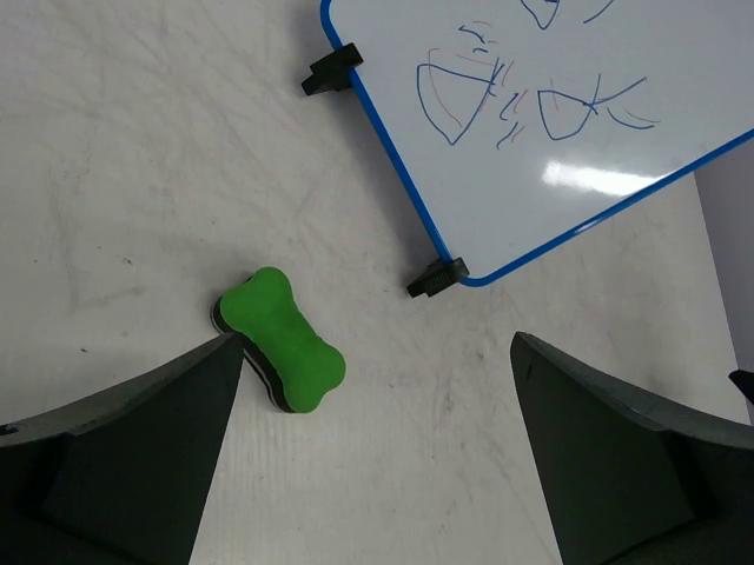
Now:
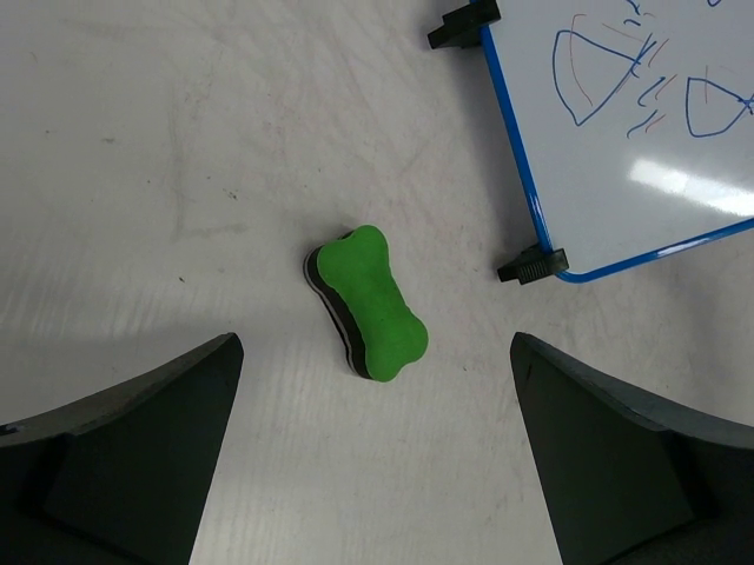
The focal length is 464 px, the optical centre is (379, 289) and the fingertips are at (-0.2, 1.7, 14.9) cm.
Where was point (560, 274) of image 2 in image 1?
[463, 281]
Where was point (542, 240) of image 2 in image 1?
[441, 252]
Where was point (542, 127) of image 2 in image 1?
[420, 151]
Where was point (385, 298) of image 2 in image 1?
[294, 332]
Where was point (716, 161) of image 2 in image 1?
[578, 159]
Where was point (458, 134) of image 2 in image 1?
[348, 169]
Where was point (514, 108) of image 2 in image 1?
[391, 138]
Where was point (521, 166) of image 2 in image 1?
[409, 189]
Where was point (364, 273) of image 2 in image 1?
[269, 312]
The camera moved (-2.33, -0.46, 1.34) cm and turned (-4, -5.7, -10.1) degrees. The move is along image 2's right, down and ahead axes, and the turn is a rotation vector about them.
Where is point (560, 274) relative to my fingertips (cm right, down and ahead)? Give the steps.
Match in image 1: (463, 281)
Lens distortion: small
Corrected for the turn = (463, 281) rotated by (4, 5.7, 10.1) degrees = (515, 267)
Disparity in x = 515 - 560 = -45 px
Pixels from centre = 515 - 379 = 136 px
Depth = (focal length * move right - pixels from centre * move ahead) / disparity = (464 * (-2.33) - 136 * 1.34) / (-45) = (-1081.12 - 182.24) / (-45) = -1263.36 / (-45) = 28.1 cm
Right of the camera = (x - centre x) * depth / focal length = (560 - 379) * 28.1 / 464 = 11.0 cm
Down from the camera = (y - centre y) * depth / focal length = (274 - 289) * 28.1 / 464 = -0.9 cm
From the fingertips = (right, down, depth) - fingertips = (11.0, -0.9, 28.1) - (-0.2, 1.7, 14.9) = (11.2, -2.6, 13.2) cm
Between the fingers? no
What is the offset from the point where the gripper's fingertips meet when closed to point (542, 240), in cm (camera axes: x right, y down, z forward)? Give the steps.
Match in image 1: (441, 252)
Lens distortion: small
Corrected for the turn = (441, 252) rotated by (4, 5.7, 10.1) degrees = (498, 234)
Disparity in x = 498 - 542 = -44 px
Pixels from centre = 498 - 379 = 119 px
Depth = (focal length * move right - pixels from centre * move ahead) / disparity = (464 * (-2.33) - 119 * 1.34) / (-44) = (-1081.12 - 159.46) / (-44) = -1240.58 / (-44) = 28.2 cm
Right of the camera = (x - centre x) * depth / focal length = (542 - 379) * 28.2 / 464 = 9.9 cm
Down from the camera = (y - centre y) * depth / focal length = (240 - 289) * 28.2 / 464 = -3.0 cm
From the fingertips = (right, down, depth) - fingertips = (9.9, -3.0, 28.2) - (-0.2, 1.7, 14.9) = (10.1, -4.7, 13.3) cm
Between the fingers? no
